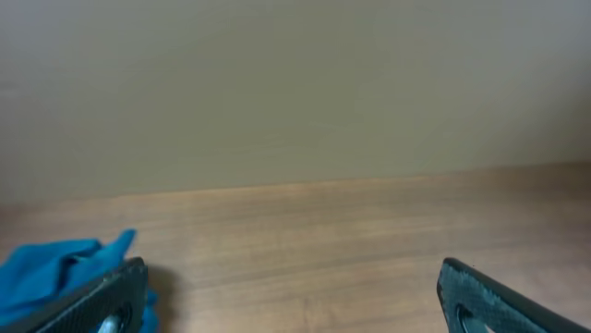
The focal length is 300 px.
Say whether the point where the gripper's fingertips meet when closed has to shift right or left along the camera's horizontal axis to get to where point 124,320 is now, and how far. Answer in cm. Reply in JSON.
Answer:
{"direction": "left", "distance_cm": 4.7}

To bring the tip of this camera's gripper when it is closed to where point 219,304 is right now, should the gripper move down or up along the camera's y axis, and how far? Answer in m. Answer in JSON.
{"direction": "down", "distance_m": 0.161}

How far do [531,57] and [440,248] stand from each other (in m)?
0.41

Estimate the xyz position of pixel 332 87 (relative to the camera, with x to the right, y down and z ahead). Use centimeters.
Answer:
(6.8, -14.7, 55.1)

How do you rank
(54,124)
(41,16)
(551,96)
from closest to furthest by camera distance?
(41,16) < (54,124) < (551,96)

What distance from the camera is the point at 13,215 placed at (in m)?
0.57

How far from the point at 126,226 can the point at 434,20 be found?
65.6cm

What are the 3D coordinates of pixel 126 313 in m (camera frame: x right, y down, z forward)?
(-0.048, 0.041, 0.083)

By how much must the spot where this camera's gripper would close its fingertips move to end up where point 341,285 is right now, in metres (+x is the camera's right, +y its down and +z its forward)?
(0.070, 0.145, 0.358)

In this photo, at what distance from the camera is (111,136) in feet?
1.77

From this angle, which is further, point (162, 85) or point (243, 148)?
point (243, 148)

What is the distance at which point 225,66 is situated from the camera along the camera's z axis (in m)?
0.50

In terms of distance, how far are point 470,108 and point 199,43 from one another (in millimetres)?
546

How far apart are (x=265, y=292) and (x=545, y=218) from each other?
0.56 metres

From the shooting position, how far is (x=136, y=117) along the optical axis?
0.53 meters

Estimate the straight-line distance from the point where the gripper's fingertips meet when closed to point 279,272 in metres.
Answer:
0.40

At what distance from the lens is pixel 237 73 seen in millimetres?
509

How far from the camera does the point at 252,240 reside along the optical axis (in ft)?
1.72

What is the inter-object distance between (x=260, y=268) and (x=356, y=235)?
0.18 metres

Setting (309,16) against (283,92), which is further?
(283,92)

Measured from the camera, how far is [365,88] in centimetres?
56.2

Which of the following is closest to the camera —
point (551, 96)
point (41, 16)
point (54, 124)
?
point (41, 16)

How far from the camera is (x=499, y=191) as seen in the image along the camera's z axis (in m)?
0.66

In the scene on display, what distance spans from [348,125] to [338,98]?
0.210 feet

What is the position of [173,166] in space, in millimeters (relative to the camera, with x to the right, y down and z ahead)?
(-244, -3, 594)

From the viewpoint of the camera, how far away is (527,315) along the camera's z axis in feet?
0.20

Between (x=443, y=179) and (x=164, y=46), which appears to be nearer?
(x=164, y=46)
